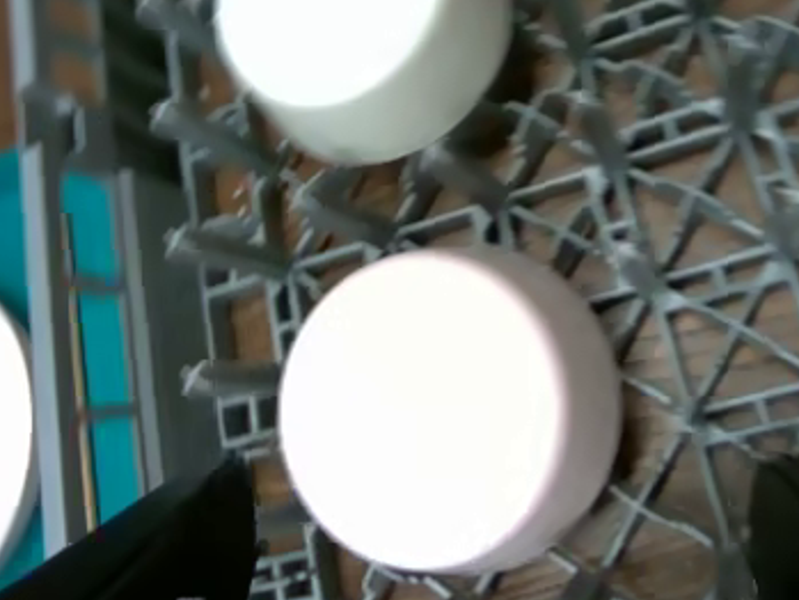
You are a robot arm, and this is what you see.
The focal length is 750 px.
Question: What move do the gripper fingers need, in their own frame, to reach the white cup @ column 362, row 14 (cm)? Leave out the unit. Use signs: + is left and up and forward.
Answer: (5.1, 2.7, 19.9)

